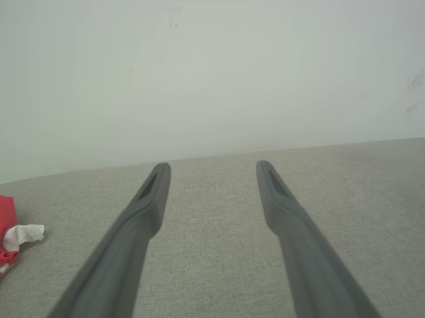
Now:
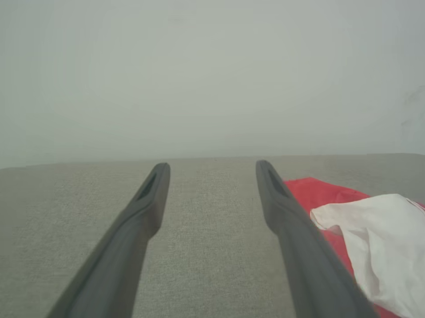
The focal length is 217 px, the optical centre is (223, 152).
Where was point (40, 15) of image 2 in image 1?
[43, 31]
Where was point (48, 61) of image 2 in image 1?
[53, 74]
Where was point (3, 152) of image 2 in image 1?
[14, 167]
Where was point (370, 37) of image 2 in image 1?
[365, 24]
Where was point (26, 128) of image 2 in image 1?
[36, 141]
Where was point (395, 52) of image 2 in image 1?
[392, 37]
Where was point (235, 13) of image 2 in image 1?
[229, 12]
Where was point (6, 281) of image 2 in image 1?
[21, 281]
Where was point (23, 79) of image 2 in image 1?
[30, 93]
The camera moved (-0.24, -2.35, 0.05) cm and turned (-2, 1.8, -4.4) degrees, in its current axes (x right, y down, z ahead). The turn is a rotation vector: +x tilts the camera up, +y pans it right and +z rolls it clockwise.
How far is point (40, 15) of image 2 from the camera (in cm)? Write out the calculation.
In image 1: (43, 31)
Lens distortion: too large to triangulate
Depth by eye ≈ 41.4 cm
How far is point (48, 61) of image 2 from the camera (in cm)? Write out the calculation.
In image 1: (53, 74)
Lens distortion: too large to triangulate
Depth by eye ≈ 45.5 cm
